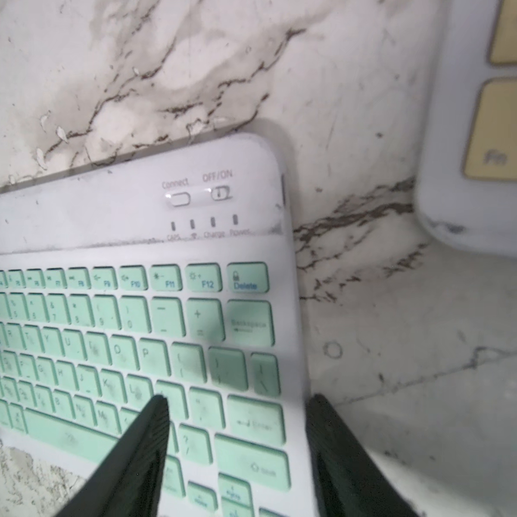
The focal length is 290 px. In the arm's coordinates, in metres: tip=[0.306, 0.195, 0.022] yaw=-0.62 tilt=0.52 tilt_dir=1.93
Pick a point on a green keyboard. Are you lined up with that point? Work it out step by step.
Green keyboard: at (78, 340)
Going straight down, the gripper lands at: (246, 405)
Error right in the image ≈ -0.085 m
Error up in the image ≈ 0.004 m
Image right, in the arm's axes = (cos(yaw), sin(yaw)) = (cos(-0.62), sin(-0.62)) = (0.814, -0.581)
Image up, in the arm's axes = (-sin(yaw), cos(yaw)) = (0.581, 0.814)
Move = error right * image right + error up * image up = -0.085 * (0.814, -0.581) + 0.004 * (0.581, 0.814) = (-0.067, 0.053) m
Goal = tip + move = (0.306, 0.195) + (-0.067, 0.053) = (0.239, 0.248) m
Distance to move = sqrt((-0.067)^2 + 0.053^2) = 0.085 m
Lined up (within 0.02 m)? 0.085 >= 0.02, so no
